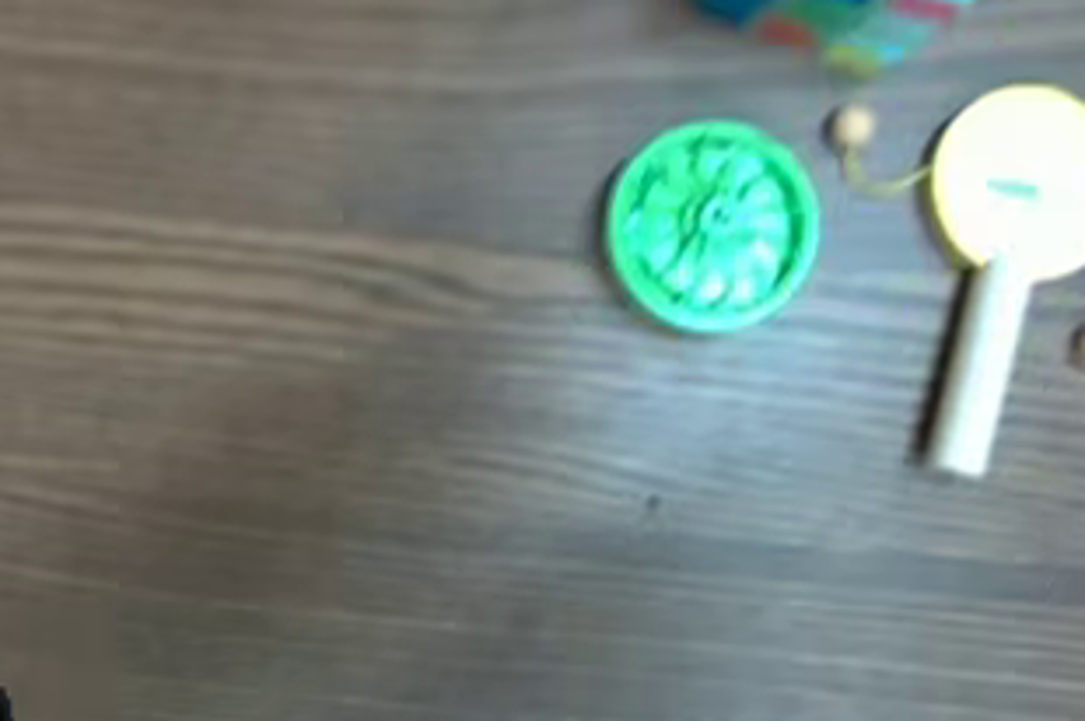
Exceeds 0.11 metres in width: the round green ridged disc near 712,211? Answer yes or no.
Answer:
No
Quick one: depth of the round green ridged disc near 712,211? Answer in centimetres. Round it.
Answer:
Roughly 28 centimetres from the viewpoint.
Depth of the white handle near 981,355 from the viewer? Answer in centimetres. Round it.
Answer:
Close to 29 centimetres.
